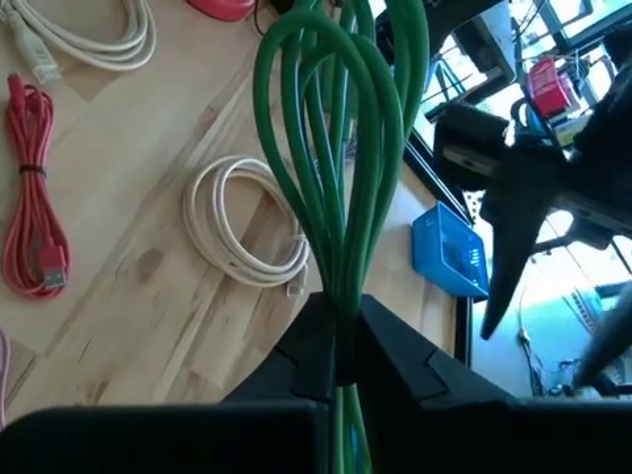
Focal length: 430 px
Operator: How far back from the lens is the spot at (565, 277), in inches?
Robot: Roughly 170.1 in
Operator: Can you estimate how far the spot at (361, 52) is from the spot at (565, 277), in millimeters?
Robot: Roughly 4935 mm
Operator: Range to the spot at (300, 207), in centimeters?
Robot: Roughly 10.5 cm
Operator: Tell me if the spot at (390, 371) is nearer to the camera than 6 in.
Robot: Yep
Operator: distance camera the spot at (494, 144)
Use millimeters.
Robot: Roughly 213 mm
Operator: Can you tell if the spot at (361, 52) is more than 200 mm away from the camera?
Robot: Nope
